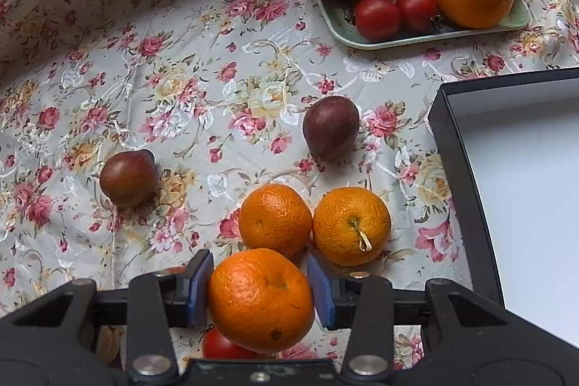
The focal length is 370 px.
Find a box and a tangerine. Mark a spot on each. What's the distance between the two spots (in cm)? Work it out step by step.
Box: at (544, 155), depth ≈ 19.5 cm
Tangerine: at (258, 294), depth ≈ 10.7 cm
Gap in the image plane ≈ 19.6 cm
Depth gap = 19.5 − 10.7 = 8.8 cm
Total distance = √(gap in the image plane² + depth gap²) = √(19.6² + 8.8²) = 21.5 cm
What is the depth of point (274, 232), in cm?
18.4
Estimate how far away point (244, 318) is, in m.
0.104
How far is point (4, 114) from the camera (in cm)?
29.8
